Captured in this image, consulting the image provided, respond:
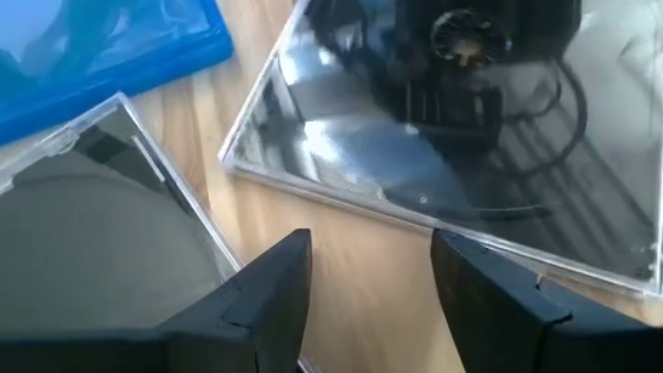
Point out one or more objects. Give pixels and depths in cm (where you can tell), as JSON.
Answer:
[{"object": "clear case", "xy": [78, 248]}, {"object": "blue case", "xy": [66, 40]}, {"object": "mirrored case", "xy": [492, 114], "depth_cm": 12.8}]

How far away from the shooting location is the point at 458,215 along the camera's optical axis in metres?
0.117

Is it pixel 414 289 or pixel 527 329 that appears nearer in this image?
pixel 527 329

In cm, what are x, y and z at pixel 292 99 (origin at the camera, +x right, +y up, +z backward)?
(-1.4, 3.0, -13.6)

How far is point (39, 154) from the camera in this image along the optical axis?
0.136 m

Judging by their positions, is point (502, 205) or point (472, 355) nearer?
point (472, 355)

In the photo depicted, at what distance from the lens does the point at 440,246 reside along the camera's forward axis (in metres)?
0.099

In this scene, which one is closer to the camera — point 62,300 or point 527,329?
point 527,329

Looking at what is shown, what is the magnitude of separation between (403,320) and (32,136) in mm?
137

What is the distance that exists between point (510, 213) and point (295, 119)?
0.243ft

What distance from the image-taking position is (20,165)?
0.443 feet

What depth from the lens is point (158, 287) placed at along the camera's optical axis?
117 mm

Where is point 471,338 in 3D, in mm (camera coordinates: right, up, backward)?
(29, -32, -83)

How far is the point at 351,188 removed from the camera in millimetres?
123

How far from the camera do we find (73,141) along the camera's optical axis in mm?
137

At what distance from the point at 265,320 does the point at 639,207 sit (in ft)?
0.371

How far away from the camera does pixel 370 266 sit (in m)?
0.115

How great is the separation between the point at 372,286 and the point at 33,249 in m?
0.106
